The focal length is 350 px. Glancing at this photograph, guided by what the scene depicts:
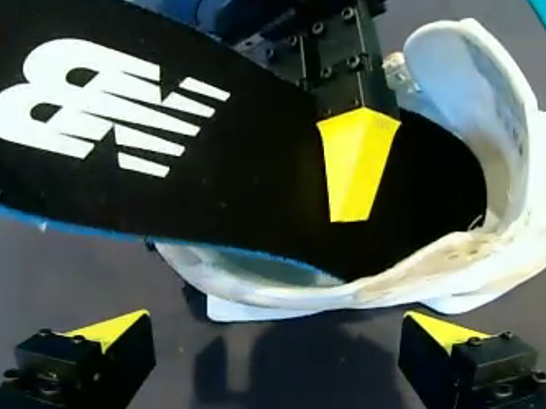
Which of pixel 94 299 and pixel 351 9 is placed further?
pixel 94 299

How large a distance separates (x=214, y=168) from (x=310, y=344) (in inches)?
6.26

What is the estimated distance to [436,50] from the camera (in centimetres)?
10.7

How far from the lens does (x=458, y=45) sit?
0.097m

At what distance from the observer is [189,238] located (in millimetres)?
80

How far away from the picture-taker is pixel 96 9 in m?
0.066

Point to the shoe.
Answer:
(535, 193)

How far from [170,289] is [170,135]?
0.173 m

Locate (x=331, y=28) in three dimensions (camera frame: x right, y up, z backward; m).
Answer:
(0.022, 0.066, -0.117)

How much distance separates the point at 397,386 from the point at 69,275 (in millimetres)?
251

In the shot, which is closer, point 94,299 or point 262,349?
point 262,349

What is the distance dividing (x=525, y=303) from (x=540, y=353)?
0.142ft

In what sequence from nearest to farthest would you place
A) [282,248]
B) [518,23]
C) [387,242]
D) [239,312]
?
[282,248]
[387,242]
[239,312]
[518,23]

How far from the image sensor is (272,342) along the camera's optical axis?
20.9cm

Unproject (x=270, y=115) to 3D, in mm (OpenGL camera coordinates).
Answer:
(-1, 26, -100)

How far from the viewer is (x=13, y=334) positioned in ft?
0.732

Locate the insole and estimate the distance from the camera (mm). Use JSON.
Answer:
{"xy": [157, 142], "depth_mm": 75}

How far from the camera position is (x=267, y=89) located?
0.329 feet

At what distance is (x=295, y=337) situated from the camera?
208 millimetres
